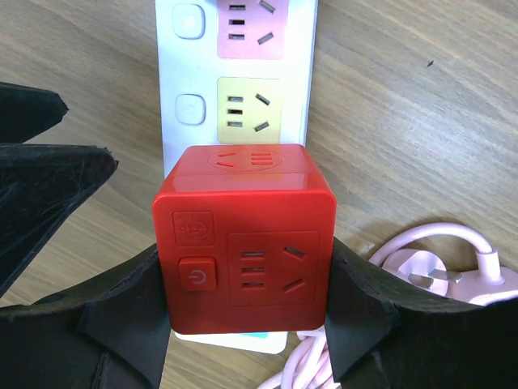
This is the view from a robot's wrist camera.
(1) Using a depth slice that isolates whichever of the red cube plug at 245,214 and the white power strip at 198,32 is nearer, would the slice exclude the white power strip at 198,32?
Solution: yes
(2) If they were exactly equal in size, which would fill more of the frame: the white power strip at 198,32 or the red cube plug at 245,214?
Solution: the red cube plug
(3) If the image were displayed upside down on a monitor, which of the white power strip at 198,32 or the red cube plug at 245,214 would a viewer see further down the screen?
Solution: the white power strip
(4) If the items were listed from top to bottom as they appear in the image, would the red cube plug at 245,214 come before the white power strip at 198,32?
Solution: no
